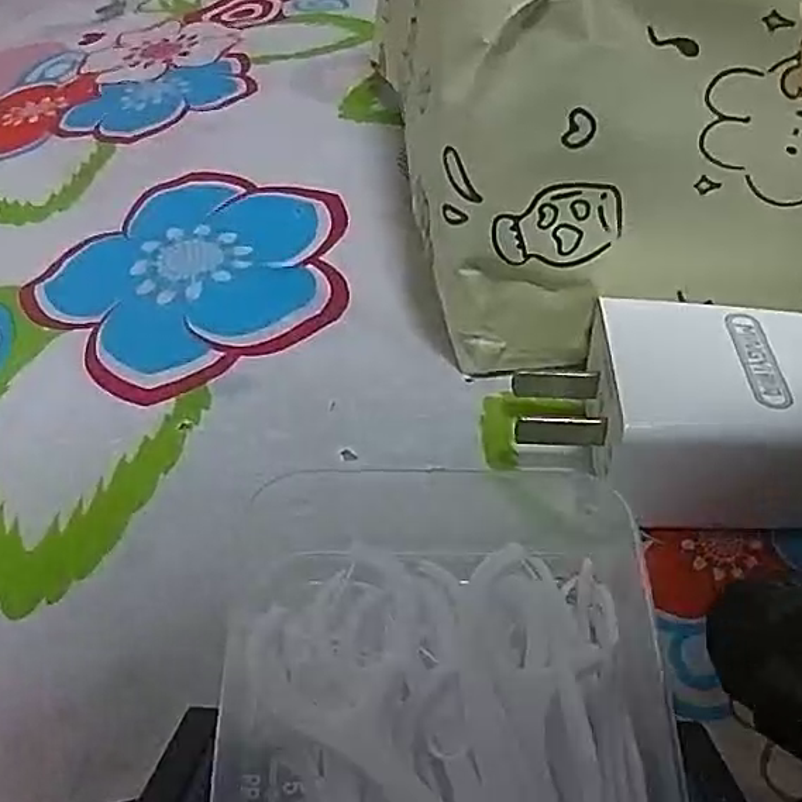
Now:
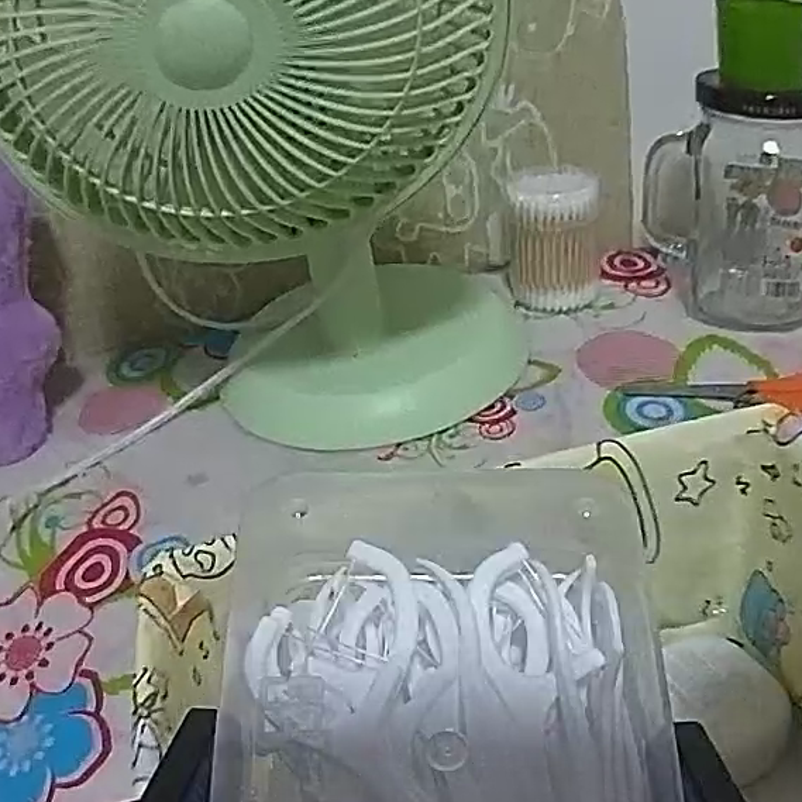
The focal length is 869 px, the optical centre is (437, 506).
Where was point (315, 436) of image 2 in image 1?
out of view
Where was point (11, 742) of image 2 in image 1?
[142, 92]
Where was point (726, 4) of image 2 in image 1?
out of view
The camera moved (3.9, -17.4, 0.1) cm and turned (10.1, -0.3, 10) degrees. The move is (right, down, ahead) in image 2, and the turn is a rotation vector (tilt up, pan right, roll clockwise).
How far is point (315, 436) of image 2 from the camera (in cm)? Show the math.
Same point in image 1: out of view, so can't triangulate
Estimated depth ≈ 43.0 cm
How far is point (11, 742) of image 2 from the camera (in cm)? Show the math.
Same point in image 1: (142, 92)
Lens distortion: too large to triangulate
Estimated depth ≈ 30.5 cm
